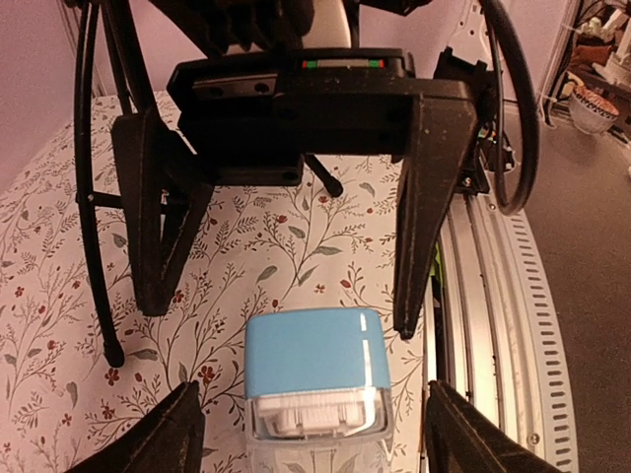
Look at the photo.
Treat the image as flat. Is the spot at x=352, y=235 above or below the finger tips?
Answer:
above
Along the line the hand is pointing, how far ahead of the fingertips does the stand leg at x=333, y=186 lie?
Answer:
31 centimeters
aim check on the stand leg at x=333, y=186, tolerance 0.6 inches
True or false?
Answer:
false
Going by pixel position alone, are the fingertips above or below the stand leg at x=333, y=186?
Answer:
below
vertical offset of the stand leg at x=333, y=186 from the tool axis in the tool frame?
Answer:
down by 3 centimeters
